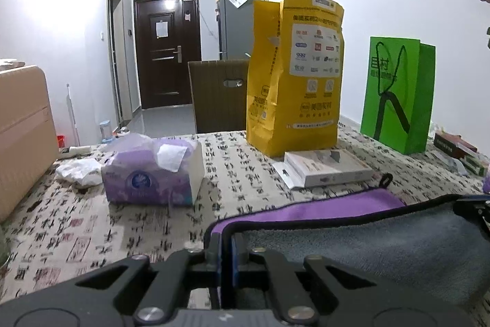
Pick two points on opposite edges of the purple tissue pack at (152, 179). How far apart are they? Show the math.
Real span ≈ 8.9 cm
Edges: (151, 205), (154, 138)
Span in pixels = √((154 - 151)² + (205 - 138)²) = 67 px
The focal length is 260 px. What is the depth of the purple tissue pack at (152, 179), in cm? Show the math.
Depth = focal length × real span / span in pixels = 260 × 8.9 / 67 = 34.5 cm
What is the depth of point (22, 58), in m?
1.876
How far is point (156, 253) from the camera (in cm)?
26.0
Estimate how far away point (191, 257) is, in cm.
9.6
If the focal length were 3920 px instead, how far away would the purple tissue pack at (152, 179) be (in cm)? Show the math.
Depth = focal length × real span / span in pixels = 3920 × 8.9 / 67 = 520.7 cm
